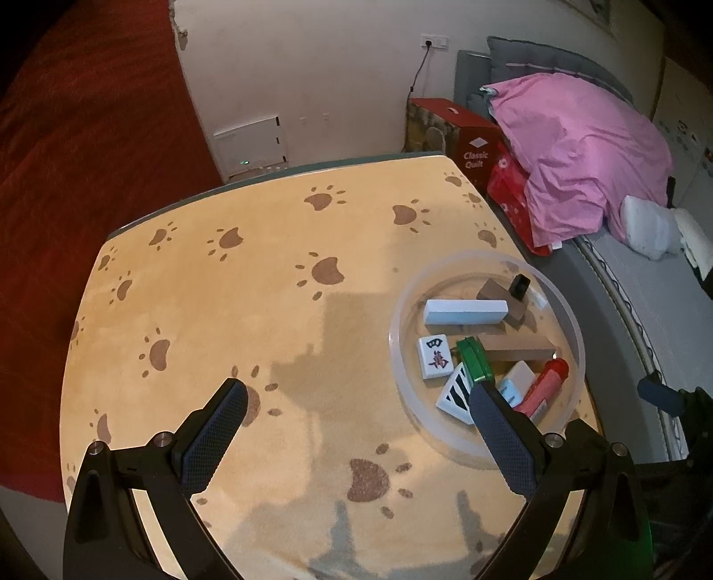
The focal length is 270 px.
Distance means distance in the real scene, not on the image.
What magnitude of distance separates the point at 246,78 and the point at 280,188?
127.8 centimetres

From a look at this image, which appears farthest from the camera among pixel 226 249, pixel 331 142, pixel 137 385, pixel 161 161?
pixel 331 142

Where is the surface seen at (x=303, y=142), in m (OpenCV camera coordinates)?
(-0.330, -0.986, 1.458)

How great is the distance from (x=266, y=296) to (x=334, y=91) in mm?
1489

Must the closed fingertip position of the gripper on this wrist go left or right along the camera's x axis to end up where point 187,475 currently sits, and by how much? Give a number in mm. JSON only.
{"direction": "left", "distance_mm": 49}

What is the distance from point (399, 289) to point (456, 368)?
0.375 feet

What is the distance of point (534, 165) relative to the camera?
3.050 feet

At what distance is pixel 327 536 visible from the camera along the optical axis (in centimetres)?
18.5

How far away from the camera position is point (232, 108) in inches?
45.39

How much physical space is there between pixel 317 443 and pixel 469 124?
1362mm

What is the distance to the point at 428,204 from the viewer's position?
1.285ft

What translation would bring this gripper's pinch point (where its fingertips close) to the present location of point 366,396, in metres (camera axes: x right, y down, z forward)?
(0.009, 0.056, 0.125)

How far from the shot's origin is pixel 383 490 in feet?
0.684

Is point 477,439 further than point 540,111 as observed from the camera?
No

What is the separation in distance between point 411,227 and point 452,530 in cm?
36.8

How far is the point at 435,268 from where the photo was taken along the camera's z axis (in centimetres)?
29.7

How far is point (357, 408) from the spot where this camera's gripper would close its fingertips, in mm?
137

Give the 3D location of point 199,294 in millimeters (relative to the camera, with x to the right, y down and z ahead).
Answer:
(-210, -11, 324)

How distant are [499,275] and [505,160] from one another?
1261mm

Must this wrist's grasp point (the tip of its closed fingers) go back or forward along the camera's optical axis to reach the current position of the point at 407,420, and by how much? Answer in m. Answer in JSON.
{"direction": "forward", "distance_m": 0.112}

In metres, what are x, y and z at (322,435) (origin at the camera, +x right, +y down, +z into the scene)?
(-0.033, 0.125, 0.238)

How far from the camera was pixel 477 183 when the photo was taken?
4.217 ft

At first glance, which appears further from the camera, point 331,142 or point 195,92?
point 331,142

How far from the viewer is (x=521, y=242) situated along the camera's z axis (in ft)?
3.901

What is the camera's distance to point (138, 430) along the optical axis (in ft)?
0.753

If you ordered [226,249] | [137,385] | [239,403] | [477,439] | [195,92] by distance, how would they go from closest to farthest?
[239,403] < [477,439] < [137,385] < [226,249] < [195,92]
